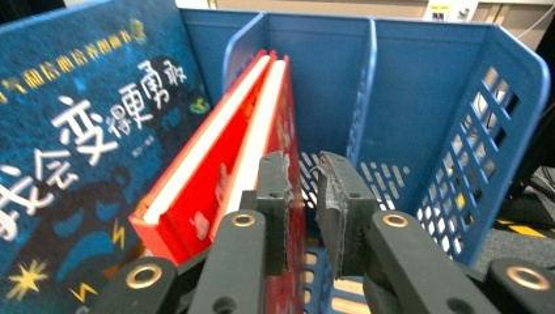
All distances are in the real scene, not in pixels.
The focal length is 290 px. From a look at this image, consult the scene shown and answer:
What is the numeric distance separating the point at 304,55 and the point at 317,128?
73 millimetres

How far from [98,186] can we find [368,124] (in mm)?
219

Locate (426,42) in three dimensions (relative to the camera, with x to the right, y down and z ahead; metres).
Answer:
(0.110, -0.084, 0.208)

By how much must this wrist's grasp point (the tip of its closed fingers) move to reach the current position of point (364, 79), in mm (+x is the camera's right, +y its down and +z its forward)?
(48, -57, 70)

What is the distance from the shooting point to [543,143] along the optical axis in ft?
3.327

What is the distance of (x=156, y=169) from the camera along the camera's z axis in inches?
8.62

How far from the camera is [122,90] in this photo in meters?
0.185

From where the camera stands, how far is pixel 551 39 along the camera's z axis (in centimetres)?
86.0

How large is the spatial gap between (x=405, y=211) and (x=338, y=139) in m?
0.123

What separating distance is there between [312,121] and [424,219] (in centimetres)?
14.3

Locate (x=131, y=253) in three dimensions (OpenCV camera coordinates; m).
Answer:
(-0.103, 0.069, 0.201)

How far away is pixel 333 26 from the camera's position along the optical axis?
21.6cm

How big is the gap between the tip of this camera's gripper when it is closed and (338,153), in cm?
18.6

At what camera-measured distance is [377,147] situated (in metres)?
0.276

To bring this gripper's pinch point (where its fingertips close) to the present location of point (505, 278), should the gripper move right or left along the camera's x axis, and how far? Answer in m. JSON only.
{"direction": "right", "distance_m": 0.035}

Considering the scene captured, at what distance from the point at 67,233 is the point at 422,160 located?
285mm

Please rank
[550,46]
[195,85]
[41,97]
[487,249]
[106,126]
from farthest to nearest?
[487,249] → [550,46] → [195,85] → [106,126] → [41,97]

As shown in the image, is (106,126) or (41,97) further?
(106,126)

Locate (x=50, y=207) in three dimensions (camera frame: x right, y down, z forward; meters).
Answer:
(-0.118, 0.026, 0.147)

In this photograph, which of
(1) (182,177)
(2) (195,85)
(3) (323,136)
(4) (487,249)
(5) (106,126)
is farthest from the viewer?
(4) (487,249)

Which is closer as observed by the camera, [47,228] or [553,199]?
[47,228]

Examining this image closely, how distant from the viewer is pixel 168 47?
22.1 centimetres

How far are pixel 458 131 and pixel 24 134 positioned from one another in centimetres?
28.0

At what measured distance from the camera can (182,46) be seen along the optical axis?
238 millimetres

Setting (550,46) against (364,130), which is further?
(550,46)

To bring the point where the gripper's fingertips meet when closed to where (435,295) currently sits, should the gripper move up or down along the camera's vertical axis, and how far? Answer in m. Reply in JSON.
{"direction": "down", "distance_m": 0.017}

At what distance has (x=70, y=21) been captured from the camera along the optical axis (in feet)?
0.494
